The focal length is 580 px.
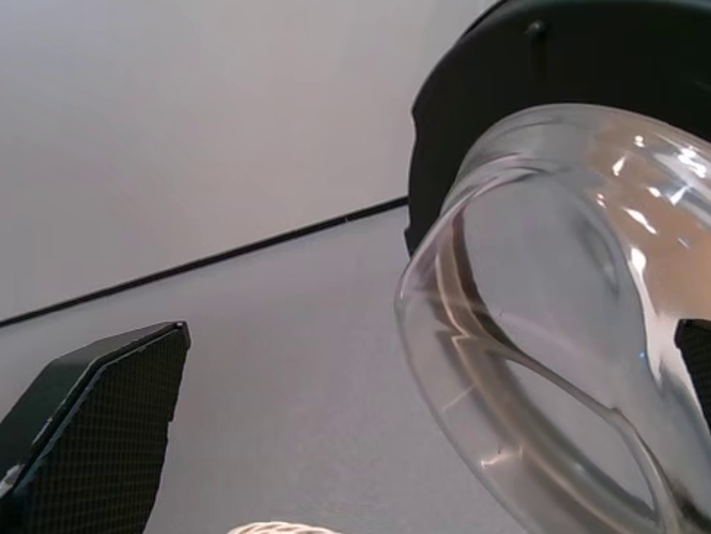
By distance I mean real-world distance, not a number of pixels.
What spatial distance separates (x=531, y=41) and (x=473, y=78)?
0.048 metres

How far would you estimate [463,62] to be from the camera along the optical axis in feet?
0.981

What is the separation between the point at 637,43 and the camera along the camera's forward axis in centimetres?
21.3

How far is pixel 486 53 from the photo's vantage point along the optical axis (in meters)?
0.281

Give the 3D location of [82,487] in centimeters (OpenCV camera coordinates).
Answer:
(-3.5, 2.8, 7.3)

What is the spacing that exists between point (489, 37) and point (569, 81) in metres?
0.048

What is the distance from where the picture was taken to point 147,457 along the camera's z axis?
9.0cm

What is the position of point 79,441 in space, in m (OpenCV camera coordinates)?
(-0.035, 0.022, 0.074)

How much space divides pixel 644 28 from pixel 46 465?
0.751ft

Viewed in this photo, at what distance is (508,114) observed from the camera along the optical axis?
11.50 inches

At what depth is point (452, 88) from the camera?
0.318 m

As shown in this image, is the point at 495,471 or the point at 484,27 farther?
the point at 495,471

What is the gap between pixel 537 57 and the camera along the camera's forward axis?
0.257 meters

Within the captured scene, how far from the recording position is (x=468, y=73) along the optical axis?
0.300 meters

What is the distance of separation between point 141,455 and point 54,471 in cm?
2.0

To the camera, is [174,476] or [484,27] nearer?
[484,27]

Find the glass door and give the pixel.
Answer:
[578,362]
